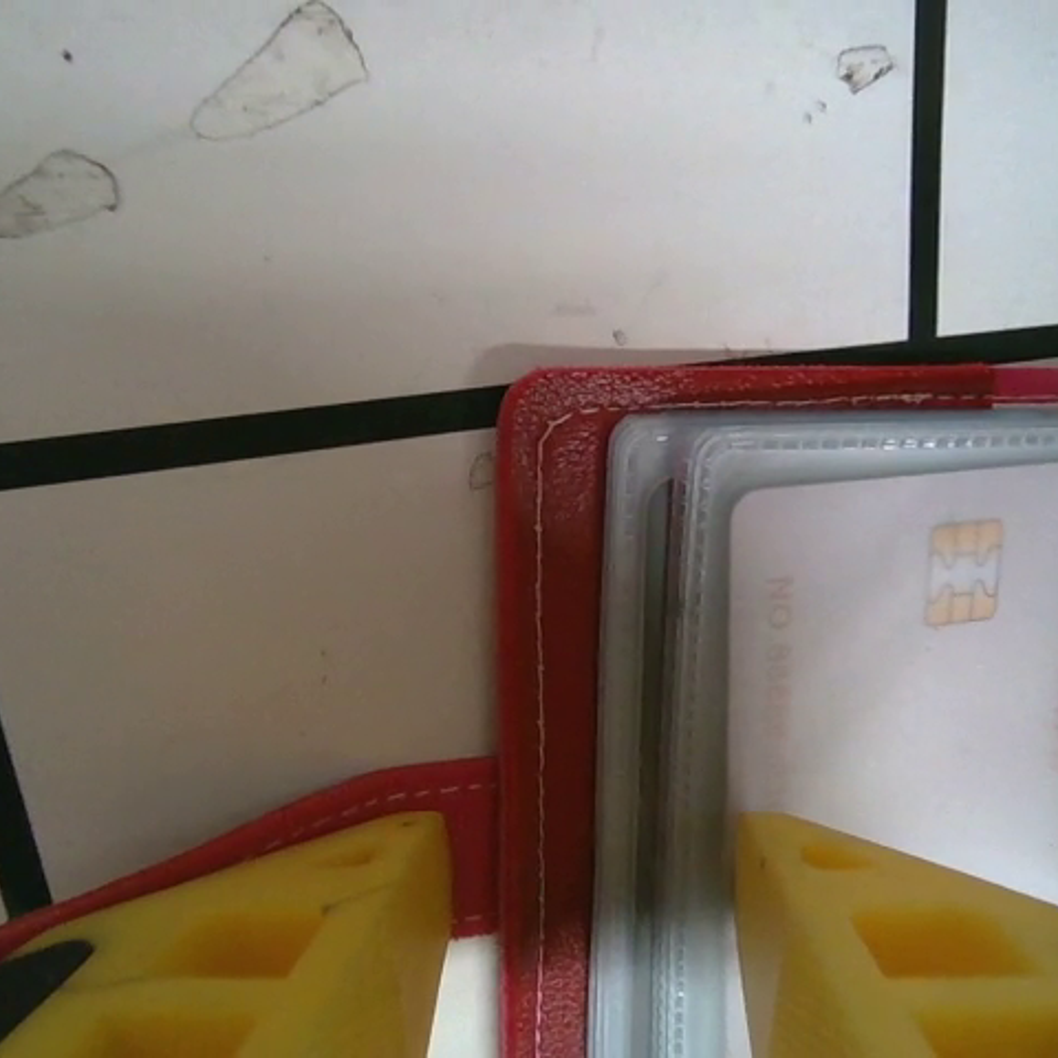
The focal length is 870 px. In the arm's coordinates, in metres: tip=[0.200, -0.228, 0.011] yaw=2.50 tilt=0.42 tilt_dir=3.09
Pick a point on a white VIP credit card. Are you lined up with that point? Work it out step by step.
White VIP credit card: pixel (911, 664)
Where the gripper would land: (588, 851)
Offset right in the picture ≈ 0.036 m
Offset up in the picture ≈ 0.019 m
Picture right, in the arm's axes = (cos(yaw), sin(yaw)) = (cos(2.50), sin(2.50)) = (-0.801, 0.598)
Picture up, in the arm's axes = (-sin(yaw), cos(yaw)) = (-0.598, -0.801)
Move = offset right × picture right + offset up × picture up = 0.036 × (-0.801, 0.598) + 0.019 × (-0.598, -0.801) = (-0.040, 0.006) m
New position = tip + move = (0.200, -0.228) + (-0.040, 0.006) = (0.160, -0.222) m
Length of the move = √((-0.040)² + 0.006²) = 0.040 m
Lined up (within 0.02 m)? 0.040 ≥ 0.02, so no
